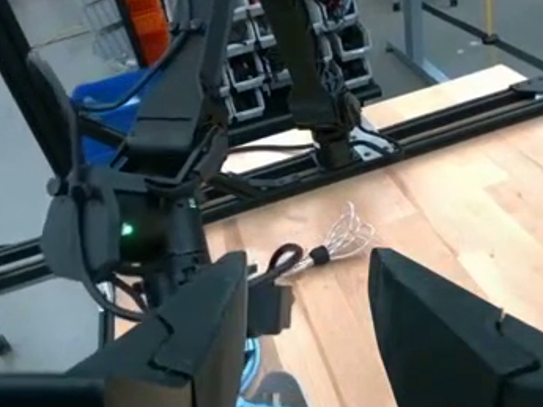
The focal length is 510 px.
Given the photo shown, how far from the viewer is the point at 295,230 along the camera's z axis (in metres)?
0.709

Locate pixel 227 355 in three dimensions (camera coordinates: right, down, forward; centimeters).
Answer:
(-0.7, 2.3, 7.8)

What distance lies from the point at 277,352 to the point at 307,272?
0.392 feet

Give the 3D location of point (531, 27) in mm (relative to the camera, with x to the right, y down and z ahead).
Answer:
(1548, -1053, 3018)

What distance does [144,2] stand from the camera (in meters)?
2.498

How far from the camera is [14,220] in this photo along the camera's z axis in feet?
7.984

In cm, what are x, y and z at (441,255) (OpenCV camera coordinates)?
(20.3, 6.2, 61.9)

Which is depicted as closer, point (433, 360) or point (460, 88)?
point (433, 360)

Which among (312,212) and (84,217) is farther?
(312,212)

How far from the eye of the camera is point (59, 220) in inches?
13.08

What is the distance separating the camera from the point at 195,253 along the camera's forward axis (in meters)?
0.384

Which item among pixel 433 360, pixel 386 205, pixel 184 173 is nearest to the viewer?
pixel 433 360

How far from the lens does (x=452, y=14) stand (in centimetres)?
337.7

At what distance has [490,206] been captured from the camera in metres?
0.666

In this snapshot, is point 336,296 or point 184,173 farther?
point 336,296

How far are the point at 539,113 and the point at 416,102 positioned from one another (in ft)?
0.637

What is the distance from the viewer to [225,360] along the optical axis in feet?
0.251

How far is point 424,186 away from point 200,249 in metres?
0.434

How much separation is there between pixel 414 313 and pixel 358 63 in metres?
2.523

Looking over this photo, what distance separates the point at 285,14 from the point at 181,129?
0.253 m

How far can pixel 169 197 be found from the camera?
0.370 m

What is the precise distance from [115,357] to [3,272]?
2.569ft

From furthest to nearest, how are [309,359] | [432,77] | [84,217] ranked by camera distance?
[432,77] > [309,359] > [84,217]
